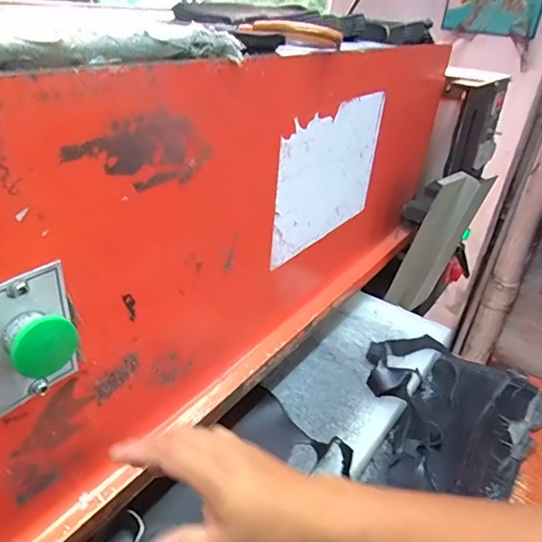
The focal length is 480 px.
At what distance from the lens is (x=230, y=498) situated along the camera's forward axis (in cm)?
31.5

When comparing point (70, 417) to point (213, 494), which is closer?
point (213, 494)

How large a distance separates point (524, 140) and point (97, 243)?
1.579 meters

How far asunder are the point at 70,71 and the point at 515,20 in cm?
140.9

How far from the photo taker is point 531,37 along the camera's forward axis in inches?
47.30

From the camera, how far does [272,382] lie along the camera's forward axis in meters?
0.622

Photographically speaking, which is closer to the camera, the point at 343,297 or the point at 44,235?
the point at 44,235

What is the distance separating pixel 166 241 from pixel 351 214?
36.4cm

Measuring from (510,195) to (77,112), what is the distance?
5.953ft

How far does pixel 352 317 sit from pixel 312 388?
185 millimetres

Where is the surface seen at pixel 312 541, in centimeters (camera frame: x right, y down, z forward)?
(2.7, 17.7, 31.2)

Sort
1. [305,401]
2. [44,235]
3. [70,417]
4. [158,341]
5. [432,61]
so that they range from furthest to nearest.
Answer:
[432,61] → [305,401] → [158,341] → [70,417] → [44,235]

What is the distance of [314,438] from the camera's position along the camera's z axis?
21.68 inches

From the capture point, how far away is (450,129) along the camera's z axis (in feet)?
2.851

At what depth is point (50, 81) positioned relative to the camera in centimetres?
25.1

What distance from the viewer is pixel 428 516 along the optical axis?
334 mm

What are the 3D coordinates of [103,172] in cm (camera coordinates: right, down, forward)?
(-10.6, -6.2, 30.3)

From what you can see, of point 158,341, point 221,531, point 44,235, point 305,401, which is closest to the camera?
point 44,235

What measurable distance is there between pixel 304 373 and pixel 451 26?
1.312 m

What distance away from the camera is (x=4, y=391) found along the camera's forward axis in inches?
11.64

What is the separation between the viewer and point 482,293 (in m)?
1.931

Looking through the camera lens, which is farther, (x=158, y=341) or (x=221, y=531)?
(x=158, y=341)

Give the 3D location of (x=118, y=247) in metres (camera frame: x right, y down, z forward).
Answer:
(-0.107, -0.017, 0.337)
